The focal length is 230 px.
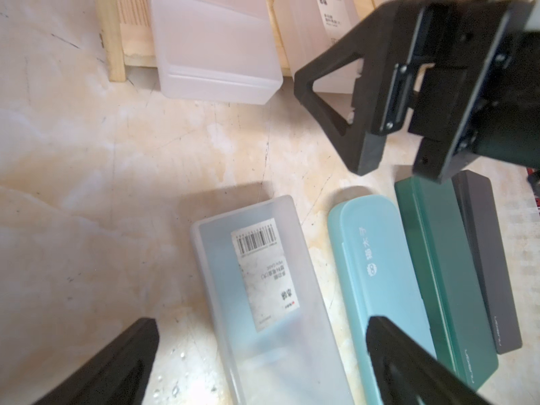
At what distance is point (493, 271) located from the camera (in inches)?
10.98

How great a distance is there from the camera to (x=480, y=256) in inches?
10.70

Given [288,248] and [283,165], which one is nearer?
[288,248]

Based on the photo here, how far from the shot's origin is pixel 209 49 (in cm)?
12.2

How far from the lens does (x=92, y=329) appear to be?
11.4cm

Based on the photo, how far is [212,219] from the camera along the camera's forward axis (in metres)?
0.132

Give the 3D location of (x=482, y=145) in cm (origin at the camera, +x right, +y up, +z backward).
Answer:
(9.9, 2.5, -11.0)

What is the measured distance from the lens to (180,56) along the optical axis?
0.113m

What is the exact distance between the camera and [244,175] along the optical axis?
0.174 metres

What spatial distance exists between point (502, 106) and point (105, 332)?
21.1cm

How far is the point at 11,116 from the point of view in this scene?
0.369 ft

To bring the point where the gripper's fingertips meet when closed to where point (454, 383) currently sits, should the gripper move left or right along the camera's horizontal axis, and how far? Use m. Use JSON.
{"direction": "right", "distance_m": 0.053}

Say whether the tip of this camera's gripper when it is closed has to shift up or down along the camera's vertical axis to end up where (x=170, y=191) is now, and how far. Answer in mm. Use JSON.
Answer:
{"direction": "up", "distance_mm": 56}

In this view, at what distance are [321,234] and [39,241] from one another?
0.185m

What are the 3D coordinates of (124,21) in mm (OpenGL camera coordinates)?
(-83, 96, -125)

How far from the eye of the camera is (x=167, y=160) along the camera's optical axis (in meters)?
0.147

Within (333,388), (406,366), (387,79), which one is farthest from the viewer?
(333,388)

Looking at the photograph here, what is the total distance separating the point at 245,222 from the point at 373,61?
0.327ft

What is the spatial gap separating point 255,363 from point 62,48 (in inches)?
8.08

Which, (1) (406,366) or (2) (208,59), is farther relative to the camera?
(2) (208,59)

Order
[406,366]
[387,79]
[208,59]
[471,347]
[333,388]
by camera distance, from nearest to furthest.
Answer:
[406,366], [387,79], [208,59], [333,388], [471,347]

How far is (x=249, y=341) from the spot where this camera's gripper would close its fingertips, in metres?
0.042

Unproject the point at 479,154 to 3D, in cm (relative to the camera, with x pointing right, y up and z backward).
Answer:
(10.0, 2.2, -11.3)

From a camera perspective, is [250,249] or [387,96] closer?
[387,96]

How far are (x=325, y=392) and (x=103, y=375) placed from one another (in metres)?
0.134

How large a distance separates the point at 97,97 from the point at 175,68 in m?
0.061

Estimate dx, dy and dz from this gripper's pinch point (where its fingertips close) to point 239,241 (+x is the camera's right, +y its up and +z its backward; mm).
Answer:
(-15, 28, -40)
